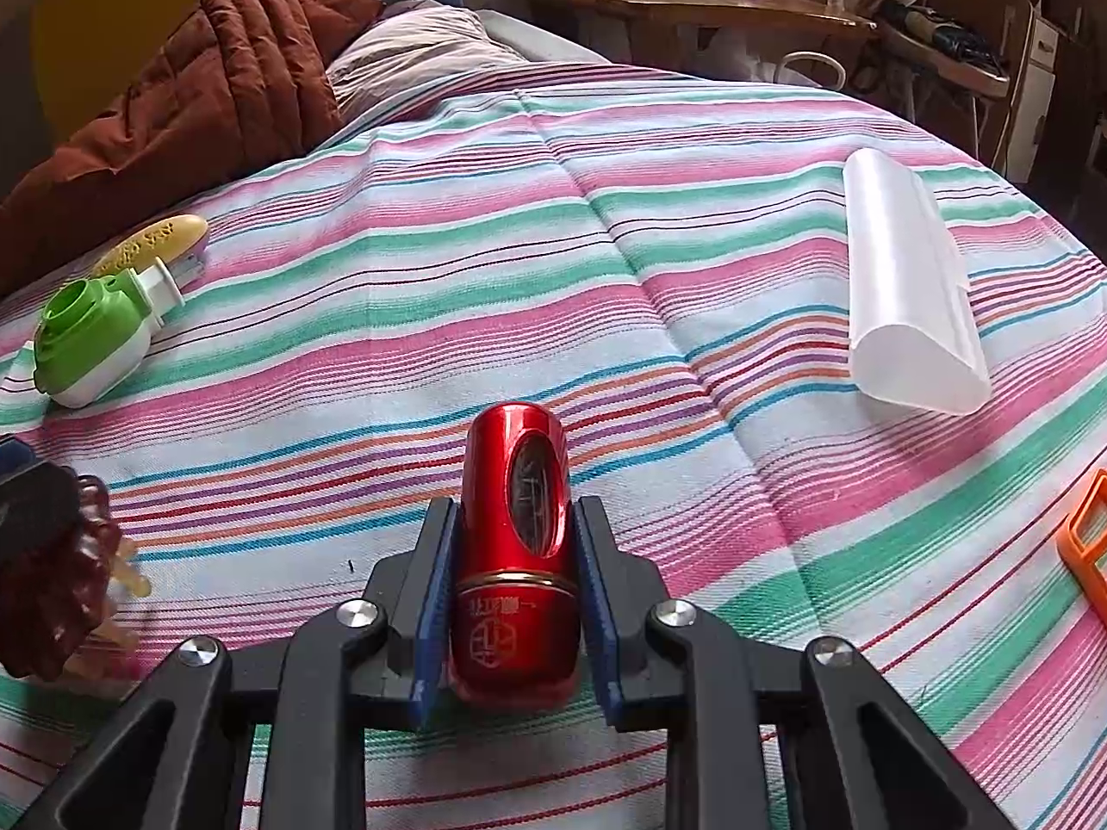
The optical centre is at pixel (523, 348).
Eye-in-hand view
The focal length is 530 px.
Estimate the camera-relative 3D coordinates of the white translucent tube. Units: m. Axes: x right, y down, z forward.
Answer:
(0.121, -0.020, 0.127)
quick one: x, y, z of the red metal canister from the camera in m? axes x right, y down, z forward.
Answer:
(0.001, 0.034, 0.099)
